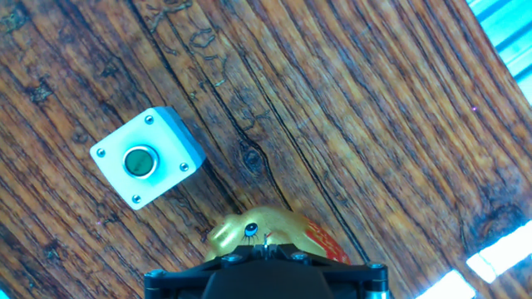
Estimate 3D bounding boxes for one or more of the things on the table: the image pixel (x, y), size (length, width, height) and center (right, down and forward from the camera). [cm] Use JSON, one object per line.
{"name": "white push button box", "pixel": [155, 151], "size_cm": [8.0, 7.0, 8.5], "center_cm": [-11.0, 0.3, 37.4]}

